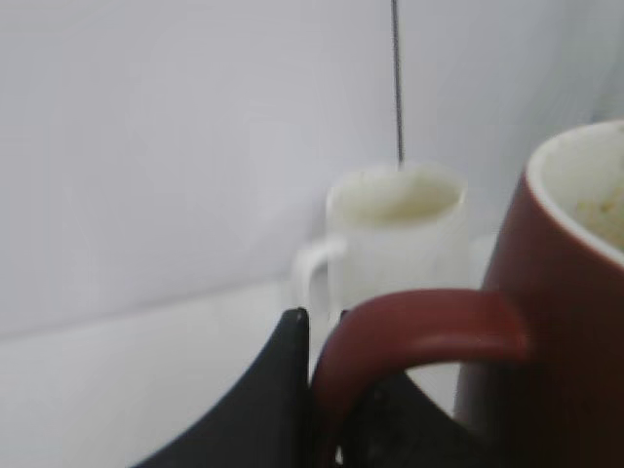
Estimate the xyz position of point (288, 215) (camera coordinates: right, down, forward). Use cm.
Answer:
(-1.8, -0.1, 35.0)

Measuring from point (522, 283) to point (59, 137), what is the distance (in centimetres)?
29.5

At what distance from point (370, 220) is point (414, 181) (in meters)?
0.037

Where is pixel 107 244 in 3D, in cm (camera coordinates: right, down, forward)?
(-14.0, 1.8, 33.1)

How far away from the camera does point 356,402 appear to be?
0.264 feet

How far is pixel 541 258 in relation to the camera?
0.070 meters

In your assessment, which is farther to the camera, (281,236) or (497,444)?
(281,236)

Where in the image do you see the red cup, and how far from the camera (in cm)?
(565,293), 6.5 cm

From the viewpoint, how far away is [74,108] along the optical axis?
290mm

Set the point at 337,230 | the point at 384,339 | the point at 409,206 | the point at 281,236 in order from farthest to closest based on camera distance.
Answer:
the point at 281,236, the point at 409,206, the point at 337,230, the point at 384,339

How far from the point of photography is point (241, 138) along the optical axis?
318 mm

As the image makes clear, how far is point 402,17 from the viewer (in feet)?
0.998

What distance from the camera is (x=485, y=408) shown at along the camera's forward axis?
9.0 cm

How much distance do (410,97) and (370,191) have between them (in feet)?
0.244

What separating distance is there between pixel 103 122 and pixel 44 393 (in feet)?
0.553

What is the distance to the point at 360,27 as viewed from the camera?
0.302 meters

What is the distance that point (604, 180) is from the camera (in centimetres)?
10.3

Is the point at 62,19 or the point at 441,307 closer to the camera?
the point at 441,307
